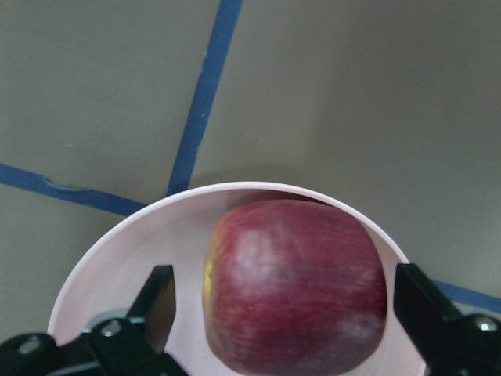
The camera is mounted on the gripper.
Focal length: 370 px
the bowl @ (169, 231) depth estimate: 7.2 inches
pre-approach end effector alignment for the bowl: Left by 2.2 inches, up by 0.4 inches
